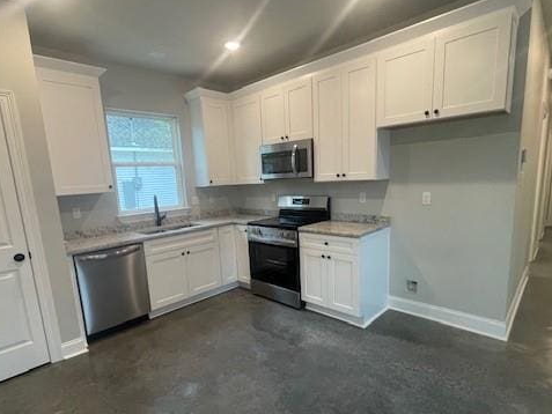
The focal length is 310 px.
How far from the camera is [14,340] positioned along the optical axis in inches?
92.5

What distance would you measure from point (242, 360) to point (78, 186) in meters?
2.25

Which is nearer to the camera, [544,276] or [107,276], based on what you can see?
[107,276]

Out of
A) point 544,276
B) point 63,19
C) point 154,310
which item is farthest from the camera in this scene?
point 544,276

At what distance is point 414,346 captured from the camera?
2657 millimetres

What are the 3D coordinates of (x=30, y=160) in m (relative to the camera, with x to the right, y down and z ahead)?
(-1.93, -0.36, 2.41)

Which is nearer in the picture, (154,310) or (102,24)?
(102,24)

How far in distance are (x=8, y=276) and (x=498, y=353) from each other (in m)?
3.94

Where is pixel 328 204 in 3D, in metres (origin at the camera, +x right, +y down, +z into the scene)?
(0.62, -0.02, 3.79)

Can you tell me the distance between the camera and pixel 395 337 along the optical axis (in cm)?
282

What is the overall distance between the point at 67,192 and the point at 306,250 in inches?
94.3

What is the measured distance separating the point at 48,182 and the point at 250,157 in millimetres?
2338

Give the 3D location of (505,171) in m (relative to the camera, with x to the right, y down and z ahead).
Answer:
(1.86, -0.27, 2.63)

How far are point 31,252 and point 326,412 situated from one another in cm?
253

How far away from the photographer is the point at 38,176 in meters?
2.45

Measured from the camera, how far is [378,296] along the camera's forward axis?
3.25m

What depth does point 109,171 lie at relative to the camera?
10.5 ft

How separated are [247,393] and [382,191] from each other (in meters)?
2.35

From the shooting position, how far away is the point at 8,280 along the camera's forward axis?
231 centimetres

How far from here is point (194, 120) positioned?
13.9ft

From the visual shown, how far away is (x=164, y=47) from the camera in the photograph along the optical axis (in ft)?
10.9

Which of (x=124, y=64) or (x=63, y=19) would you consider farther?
(x=124, y=64)

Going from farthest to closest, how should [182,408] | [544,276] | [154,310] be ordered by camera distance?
[544,276], [154,310], [182,408]
